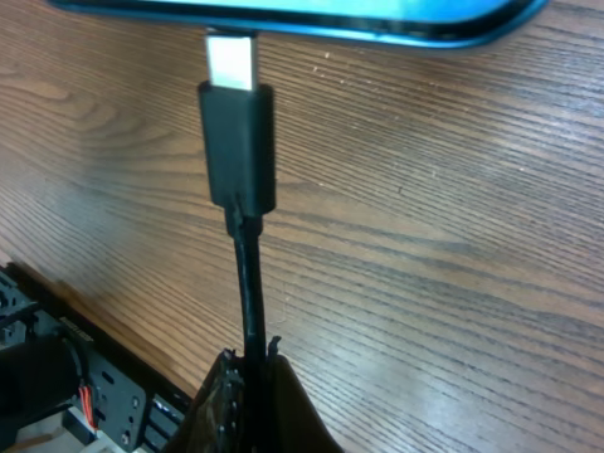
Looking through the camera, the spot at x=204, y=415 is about 0.06m away.
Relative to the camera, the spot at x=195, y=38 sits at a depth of 0.30m.
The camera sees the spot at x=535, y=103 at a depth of 0.22m.
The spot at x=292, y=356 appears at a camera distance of 0.29m.
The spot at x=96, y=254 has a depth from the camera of 0.37m.
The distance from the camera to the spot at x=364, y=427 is 0.28m.
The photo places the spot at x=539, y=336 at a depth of 0.23m.
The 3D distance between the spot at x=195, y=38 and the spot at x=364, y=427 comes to 0.30m.
